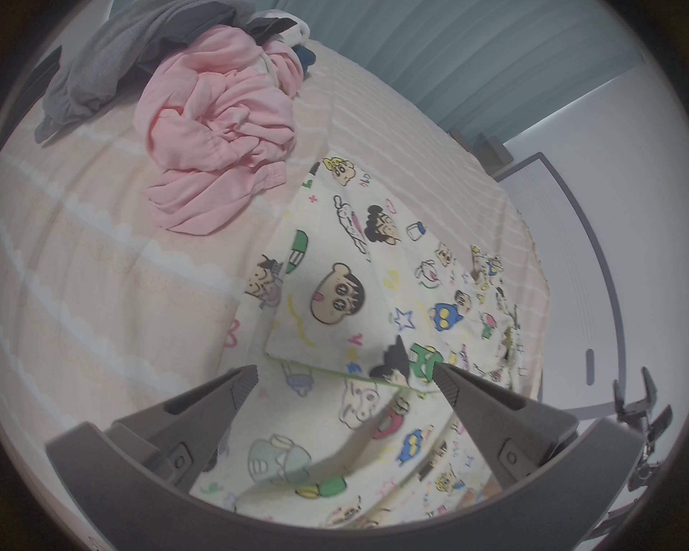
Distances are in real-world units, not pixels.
The distance separating the point at <191, 359> and the point at <402, 201> is roughly 30.6 centimetres.
In camera coordinates, the point at <480, 152> has a depth of 106.1 centimetres.
In camera coordinates, the point at <235, 228> has a depth of 13.1 centimetres.
Along the camera's viewing axis, the point at <402, 201> is 26.7 centimetres out.
A string stretched from the point at <242, 124> to the point at <480, 152> would measure 168.3 centimetres.
Measured from the camera, the point at <379, 167> is 27.1 centimetres away.
